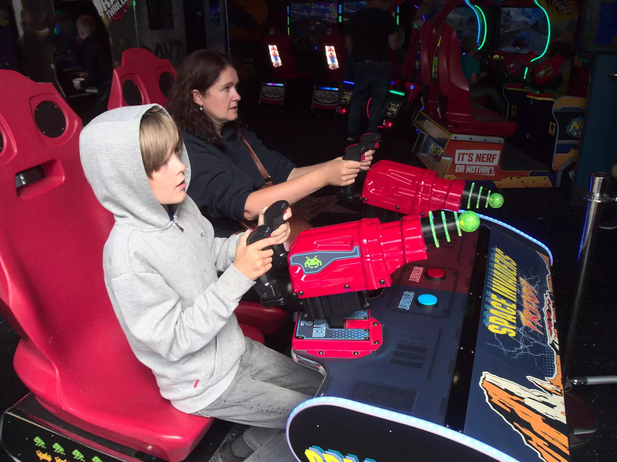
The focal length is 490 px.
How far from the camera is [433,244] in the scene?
153 centimetres

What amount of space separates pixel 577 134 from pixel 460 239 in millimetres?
2796

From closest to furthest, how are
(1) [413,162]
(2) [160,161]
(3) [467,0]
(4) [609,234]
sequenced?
(2) [160,161], (4) [609,234], (1) [413,162], (3) [467,0]

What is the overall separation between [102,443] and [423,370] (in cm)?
82

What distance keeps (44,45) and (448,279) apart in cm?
388

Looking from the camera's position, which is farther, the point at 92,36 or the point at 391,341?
the point at 92,36

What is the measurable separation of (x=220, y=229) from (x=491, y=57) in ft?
17.8

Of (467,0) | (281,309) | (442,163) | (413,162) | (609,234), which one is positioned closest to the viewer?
(281,309)

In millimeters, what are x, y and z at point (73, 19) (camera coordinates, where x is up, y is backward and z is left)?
(2251, -5247, 2493)

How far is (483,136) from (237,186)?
2.77 metres

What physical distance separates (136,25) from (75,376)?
3.56 meters

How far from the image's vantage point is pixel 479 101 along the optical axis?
19.3 ft

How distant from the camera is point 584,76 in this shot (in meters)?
4.91

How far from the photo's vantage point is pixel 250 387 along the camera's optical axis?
124 cm

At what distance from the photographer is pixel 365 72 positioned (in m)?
5.18

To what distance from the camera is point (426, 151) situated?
4457 mm

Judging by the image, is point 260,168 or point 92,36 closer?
point 260,168

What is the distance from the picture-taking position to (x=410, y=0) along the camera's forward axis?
781 cm

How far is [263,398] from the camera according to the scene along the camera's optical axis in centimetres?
123

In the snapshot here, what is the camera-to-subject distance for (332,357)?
3.70 feet

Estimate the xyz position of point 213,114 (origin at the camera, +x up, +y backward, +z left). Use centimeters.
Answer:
(40, -171, 33)

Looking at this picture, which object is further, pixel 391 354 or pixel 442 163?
pixel 442 163

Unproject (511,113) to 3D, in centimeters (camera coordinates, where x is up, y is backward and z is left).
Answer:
(115, -483, -198)
